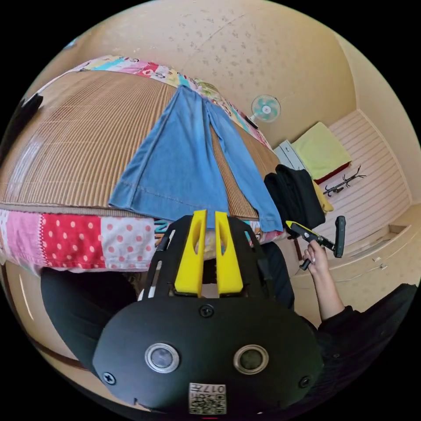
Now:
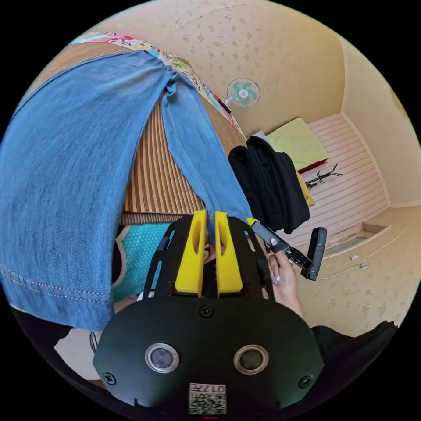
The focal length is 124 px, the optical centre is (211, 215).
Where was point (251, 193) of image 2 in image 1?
[280, 205]
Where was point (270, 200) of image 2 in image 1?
[293, 209]
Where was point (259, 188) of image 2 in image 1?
[285, 202]
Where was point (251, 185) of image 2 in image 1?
[280, 200]
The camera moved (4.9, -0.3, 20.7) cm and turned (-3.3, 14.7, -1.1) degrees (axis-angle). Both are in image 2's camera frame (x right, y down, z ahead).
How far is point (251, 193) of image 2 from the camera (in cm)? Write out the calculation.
Same point in image 1: (280, 205)
Lens distortion: too large to triangulate
Depth ≈ 37.6 cm
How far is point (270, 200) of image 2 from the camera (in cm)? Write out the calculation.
Same point in image 1: (293, 209)
Lens distortion: too large to triangulate
Depth ≈ 35.8 cm
